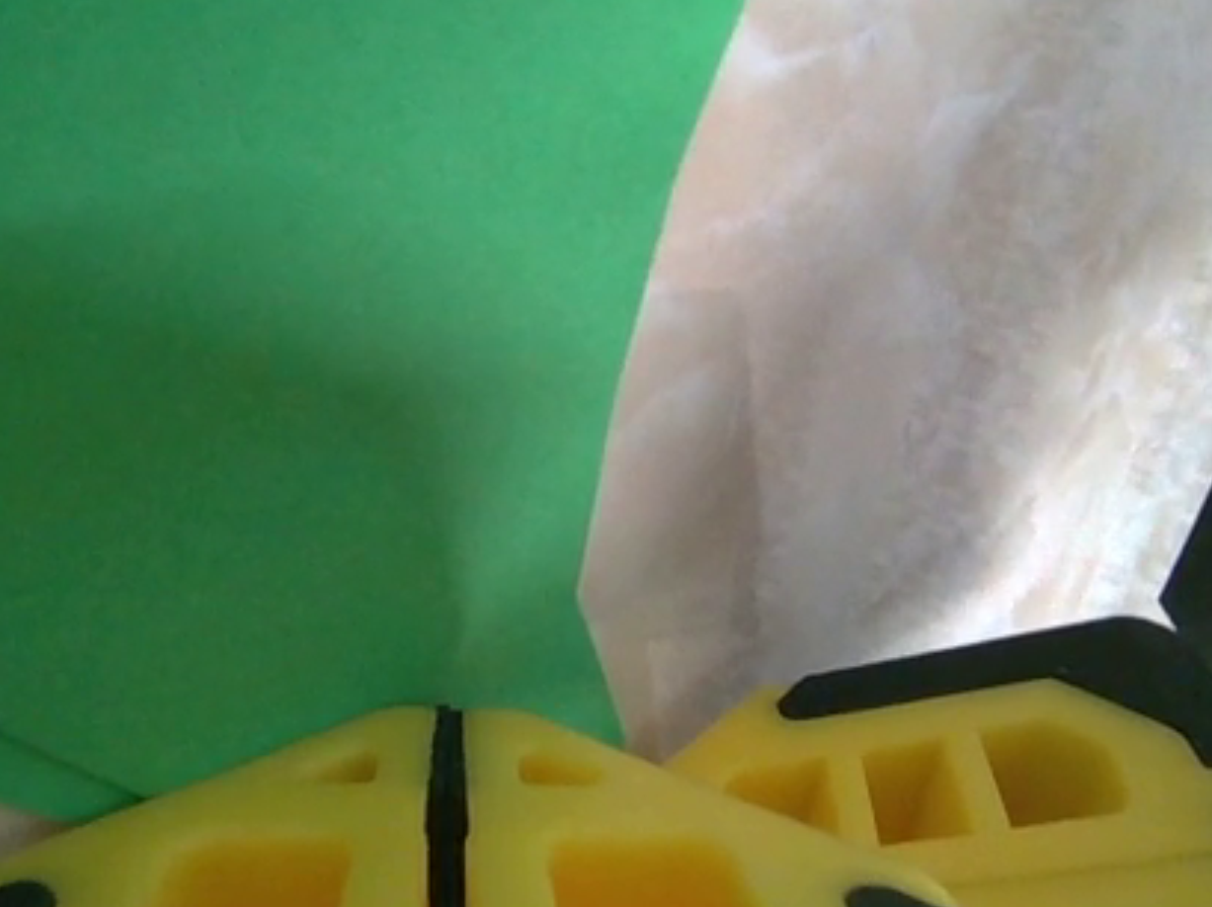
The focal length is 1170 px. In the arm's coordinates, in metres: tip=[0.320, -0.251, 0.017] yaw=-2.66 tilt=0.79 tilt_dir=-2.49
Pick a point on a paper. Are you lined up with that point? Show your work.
Paper: pixel (108, 152)
Spot straight below the gripper: (432, 752)
Offset right in the picture: about -0.025 m
Offset up in the picture: about 0.052 m
Picture right, in the arm's axes = (cos(yaw), sin(yaw)) = (cos(-2.66), sin(-2.66)) = (-0.886, -0.463)
Picture up, in the arm's axes = (-sin(yaw), cos(yaw)) = (0.463, -0.886)
Move = offset right * picture right + offset up * picture up = -0.025 * (-0.886, -0.463) + 0.052 * (0.463, -0.886) = (0.046, -0.034) m
New position = tip + move = (0.320, -0.251) + (0.046, -0.034) = (0.366, -0.285) m
Distance to move = sqrt(0.046^2 + (-0.034)^2) = 0.057 m
Lined up (within 0.02 m)? 0.057 >= 0.02, so no
